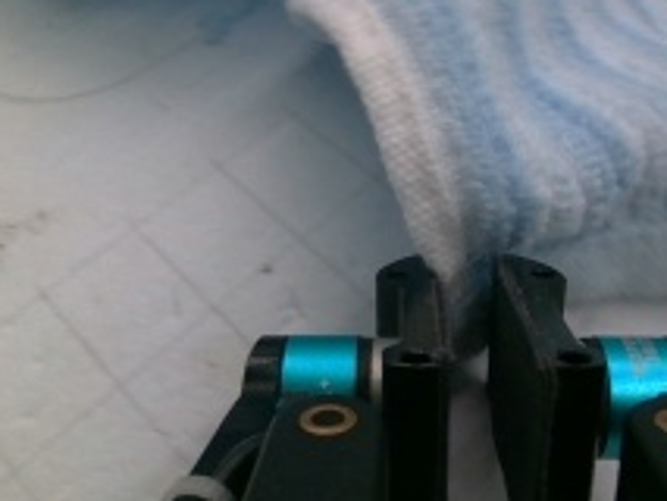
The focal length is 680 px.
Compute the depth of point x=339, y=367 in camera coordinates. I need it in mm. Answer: 80mm
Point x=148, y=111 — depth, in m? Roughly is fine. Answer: 0.15m
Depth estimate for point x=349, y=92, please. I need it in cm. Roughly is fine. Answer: 15cm
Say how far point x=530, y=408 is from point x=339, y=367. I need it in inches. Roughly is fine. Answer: 1in
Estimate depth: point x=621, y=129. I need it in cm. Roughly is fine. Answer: 11cm
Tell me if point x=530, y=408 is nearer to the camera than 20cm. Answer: yep
